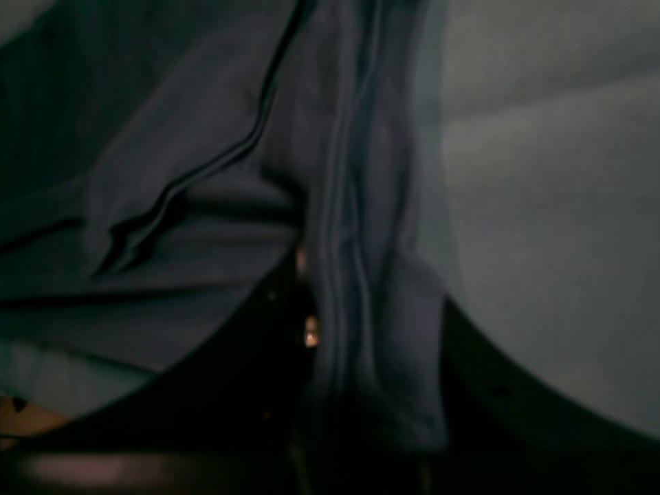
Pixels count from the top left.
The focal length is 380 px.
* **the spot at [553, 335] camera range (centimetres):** 11
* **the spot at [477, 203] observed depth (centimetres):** 12
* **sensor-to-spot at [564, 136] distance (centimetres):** 11
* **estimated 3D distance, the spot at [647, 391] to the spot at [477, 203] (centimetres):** 7
